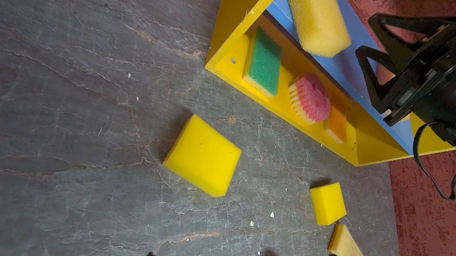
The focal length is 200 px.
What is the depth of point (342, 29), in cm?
26.2
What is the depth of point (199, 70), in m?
0.318
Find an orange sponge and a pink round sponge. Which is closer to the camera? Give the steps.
Orange sponge: pixel (337, 124), depth ≈ 50.8 cm
Pink round sponge: pixel (309, 100), depth ≈ 41.3 cm
Comparison: 41.3 < 50.8
Closer to the camera: pink round sponge
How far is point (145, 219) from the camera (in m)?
0.228
